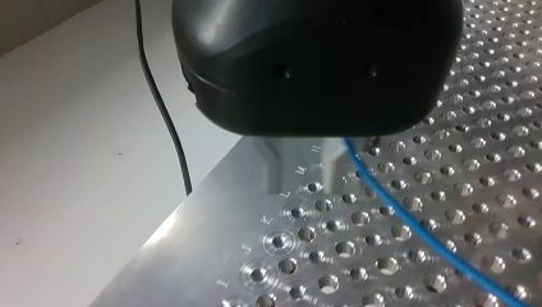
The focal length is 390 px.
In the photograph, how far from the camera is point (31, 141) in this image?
1444mm

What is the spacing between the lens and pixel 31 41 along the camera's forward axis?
212.0 cm

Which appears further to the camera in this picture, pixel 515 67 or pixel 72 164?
pixel 72 164

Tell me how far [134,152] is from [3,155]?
19.97 inches

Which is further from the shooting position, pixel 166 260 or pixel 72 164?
pixel 72 164

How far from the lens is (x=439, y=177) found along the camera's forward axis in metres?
0.209

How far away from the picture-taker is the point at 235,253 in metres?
0.188

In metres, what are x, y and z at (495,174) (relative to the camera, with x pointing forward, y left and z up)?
(0.206, -0.116, -0.005)

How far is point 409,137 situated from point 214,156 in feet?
3.584

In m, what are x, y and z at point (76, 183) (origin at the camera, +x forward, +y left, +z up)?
(1.247, 0.637, -0.057)

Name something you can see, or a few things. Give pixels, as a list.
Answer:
- cable (409, 224)

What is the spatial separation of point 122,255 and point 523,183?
1013 mm

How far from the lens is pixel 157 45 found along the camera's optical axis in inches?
76.32

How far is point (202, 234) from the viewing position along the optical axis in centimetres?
19.8

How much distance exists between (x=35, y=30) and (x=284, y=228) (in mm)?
2500

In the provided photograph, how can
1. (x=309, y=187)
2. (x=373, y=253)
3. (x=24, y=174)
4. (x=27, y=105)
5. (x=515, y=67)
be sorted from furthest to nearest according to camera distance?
(x=27, y=105) → (x=24, y=174) → (x=515, y=67) → (x=309, y=187) → (x=373, y=253)

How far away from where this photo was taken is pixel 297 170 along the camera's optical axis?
0.736 feet

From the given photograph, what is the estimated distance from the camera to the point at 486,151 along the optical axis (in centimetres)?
21.9
